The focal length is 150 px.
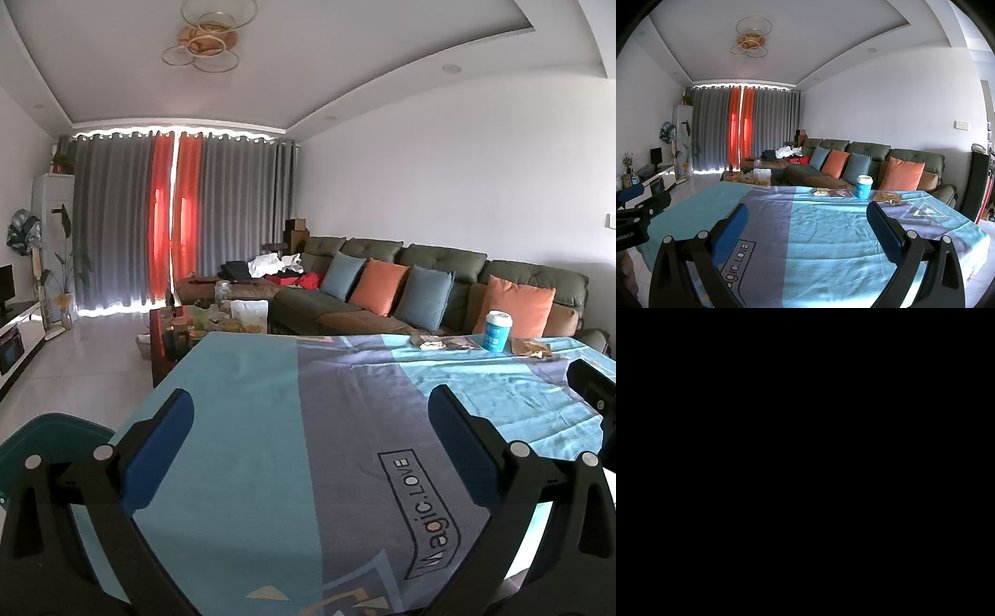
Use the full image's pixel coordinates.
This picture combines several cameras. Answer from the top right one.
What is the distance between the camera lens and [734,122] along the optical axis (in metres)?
3.439

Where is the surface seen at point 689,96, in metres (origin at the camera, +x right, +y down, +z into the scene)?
(-3.148, -1.831, 2.644)

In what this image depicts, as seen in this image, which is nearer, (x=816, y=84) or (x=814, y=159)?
(x=814, y=159)

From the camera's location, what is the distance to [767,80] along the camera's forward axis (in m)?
3.383

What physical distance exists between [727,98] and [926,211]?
429.2 cm

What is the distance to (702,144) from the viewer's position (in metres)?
3.110

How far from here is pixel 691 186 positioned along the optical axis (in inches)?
88.56

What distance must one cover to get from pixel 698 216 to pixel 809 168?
2.236 meters

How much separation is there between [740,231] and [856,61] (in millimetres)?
2924

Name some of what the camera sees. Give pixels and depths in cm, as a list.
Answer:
- white lid (864, 180): 47.2 cm
- flat dark red wrapper (839, 193): 52.0 cm
- crumpled pale wrapper (820, 191): 52.9 cm
- crinkled brown snack packet (887, 197): 45.1 cm

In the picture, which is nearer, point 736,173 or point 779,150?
point 736,173

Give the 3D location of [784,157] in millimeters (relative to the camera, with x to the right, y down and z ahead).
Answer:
(-507, -156, 3259)

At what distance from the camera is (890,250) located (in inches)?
2.50

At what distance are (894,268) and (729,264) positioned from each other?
10.85 inches

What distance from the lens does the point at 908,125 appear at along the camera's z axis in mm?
1467

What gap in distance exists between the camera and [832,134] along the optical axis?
293.7 centimetres

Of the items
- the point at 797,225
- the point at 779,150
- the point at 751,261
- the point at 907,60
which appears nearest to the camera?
the point at 751,261

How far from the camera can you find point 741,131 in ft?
11.710
